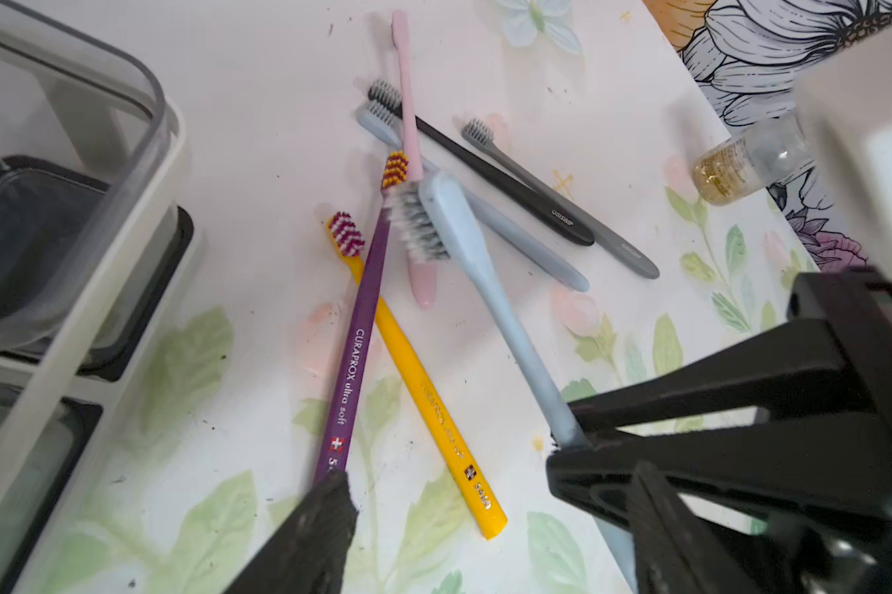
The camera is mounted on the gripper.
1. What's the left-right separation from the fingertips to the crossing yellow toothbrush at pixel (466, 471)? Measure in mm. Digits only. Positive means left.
+15
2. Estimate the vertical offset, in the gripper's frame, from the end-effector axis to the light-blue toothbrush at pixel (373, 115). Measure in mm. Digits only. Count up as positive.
+29
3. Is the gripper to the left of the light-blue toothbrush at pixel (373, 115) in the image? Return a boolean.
false
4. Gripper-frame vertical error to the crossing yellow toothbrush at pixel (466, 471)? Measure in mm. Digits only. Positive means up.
-116
